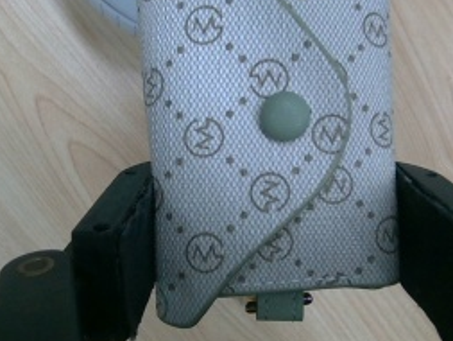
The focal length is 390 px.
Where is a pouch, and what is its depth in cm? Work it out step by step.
Pixel: (265, 128)
Opposite edges: (152, 137), (391, 128)
Size in the image = √((391 - 152)² + (137 - 128)²) = 239 px
Actual size ≈ 5.3 cm
Distance = focal length · actual size / size in the image = 390 · 5.3 / 239 = 8.6 cm
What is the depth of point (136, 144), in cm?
21.8
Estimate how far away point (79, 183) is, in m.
0.211
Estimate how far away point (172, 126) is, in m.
0.084
